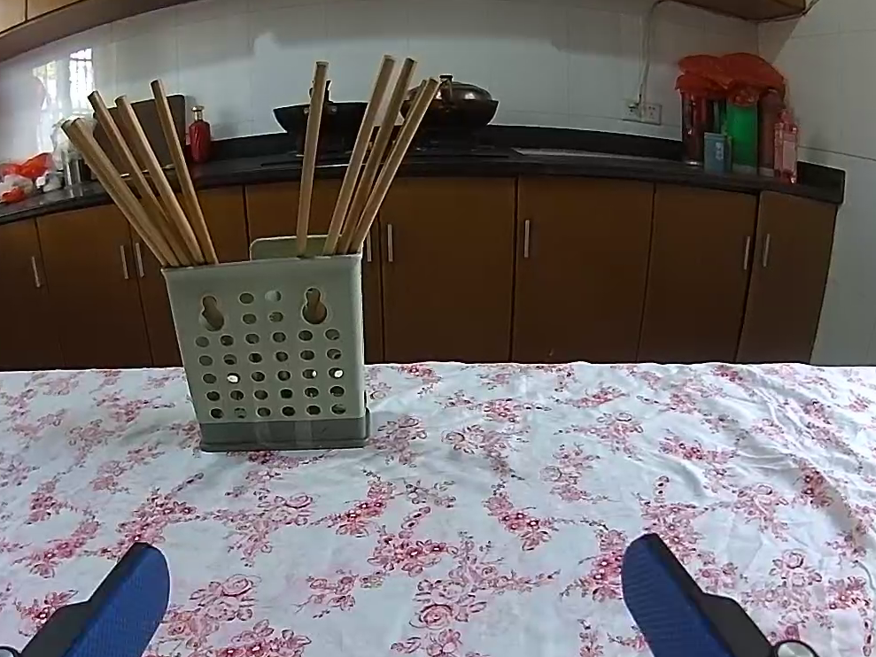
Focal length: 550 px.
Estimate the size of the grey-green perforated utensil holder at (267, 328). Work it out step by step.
True size ~ 15.4 cm
Edge pixels: (261, 239), (272, 448)
Apparent size = sqrt((272 - 261)**2 + (448 - 239)**2) = 209 px
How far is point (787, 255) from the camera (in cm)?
141.3
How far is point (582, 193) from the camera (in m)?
1.395
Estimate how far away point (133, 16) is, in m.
1.630
